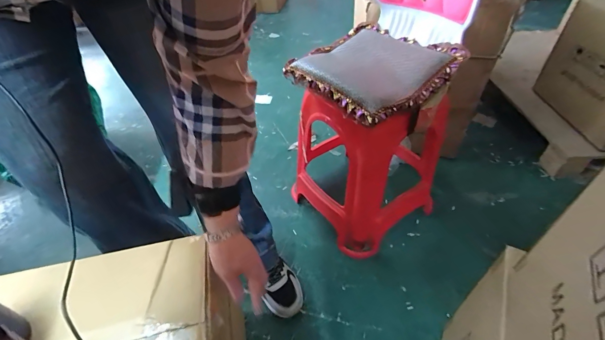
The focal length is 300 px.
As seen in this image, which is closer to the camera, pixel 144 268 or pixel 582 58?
pixel 144 268

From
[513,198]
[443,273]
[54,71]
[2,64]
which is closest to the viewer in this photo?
[2,64]

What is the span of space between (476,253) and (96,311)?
0.930 m

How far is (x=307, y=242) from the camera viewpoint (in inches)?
36.38

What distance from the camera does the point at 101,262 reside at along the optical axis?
1.487 ft

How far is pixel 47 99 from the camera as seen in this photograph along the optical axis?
44.0 centimetres

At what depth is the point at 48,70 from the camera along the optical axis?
0.438 meters

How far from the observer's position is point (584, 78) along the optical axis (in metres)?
1.053

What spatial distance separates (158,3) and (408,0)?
2.120 ft

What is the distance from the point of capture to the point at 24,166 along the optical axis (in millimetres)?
425

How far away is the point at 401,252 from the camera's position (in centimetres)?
88.8

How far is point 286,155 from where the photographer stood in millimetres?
1224

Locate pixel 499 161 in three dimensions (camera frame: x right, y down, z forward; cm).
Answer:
(77.5, -3.2, 116.5)

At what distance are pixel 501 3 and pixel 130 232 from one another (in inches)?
43.71

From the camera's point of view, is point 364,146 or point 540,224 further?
point 540,224

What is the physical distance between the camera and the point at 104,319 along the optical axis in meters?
0.391

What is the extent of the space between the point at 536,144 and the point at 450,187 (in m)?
0.421

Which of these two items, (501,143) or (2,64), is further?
(501,143)

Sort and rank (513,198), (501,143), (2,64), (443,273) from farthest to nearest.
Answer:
(501,143), (513,198), (443,273), (2,64)

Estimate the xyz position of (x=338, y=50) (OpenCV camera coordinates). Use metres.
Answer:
(0.095, -0.318, 0.784)

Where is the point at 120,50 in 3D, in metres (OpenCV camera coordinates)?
(-0.308, -0.203, 0.500)

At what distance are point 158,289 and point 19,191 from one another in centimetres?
103.8

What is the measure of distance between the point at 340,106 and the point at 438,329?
587 mm
